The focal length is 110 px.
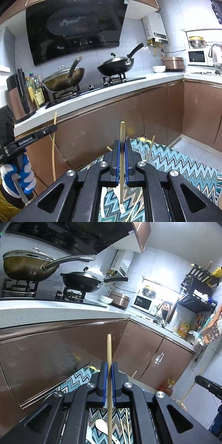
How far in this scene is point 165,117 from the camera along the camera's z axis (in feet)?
2.694

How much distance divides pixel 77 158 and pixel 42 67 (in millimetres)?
885

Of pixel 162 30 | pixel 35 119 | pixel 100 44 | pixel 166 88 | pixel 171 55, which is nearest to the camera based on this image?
pixel 35 119

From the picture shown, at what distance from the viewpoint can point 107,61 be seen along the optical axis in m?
0.753

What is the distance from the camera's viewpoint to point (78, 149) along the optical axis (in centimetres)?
54.5

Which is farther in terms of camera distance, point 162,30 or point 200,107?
point 162,30

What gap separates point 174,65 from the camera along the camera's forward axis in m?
1.110

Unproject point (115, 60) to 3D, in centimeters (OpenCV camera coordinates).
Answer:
(2.8, -37.5, 71.7)

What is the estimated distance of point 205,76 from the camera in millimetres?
598

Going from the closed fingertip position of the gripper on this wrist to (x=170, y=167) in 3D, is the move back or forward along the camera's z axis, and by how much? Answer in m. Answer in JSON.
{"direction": "forward", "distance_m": 0.252}

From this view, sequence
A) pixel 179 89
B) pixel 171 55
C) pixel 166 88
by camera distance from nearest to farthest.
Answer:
pixel 166 88 < pixel 179 89 < pixel 171 55

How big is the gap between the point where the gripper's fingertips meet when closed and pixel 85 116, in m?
0.421

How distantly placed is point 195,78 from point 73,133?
1.075 meters

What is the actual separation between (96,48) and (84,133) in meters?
0.864

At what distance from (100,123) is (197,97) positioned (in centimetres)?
92.2

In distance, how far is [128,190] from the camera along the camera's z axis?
0.336 metres

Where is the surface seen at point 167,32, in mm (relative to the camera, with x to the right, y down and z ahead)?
(850, -1289, 1169)

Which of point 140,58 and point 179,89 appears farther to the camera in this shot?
point 140,58

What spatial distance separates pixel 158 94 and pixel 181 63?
88.9 centimetres

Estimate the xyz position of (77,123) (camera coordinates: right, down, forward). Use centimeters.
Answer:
(-16.8, 6.0, 51.1)

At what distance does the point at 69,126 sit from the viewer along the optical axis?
1.625ft

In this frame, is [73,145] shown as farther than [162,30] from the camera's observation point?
No

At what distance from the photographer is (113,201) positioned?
0.300 m

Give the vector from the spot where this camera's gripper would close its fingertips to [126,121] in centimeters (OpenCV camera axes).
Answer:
(8.4, 2.4, 51.6)

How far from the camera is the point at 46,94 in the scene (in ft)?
2.709

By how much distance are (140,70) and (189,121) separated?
0.866 metres

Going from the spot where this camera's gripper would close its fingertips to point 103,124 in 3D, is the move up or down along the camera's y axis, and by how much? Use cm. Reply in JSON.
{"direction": "down", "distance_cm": 3.1}
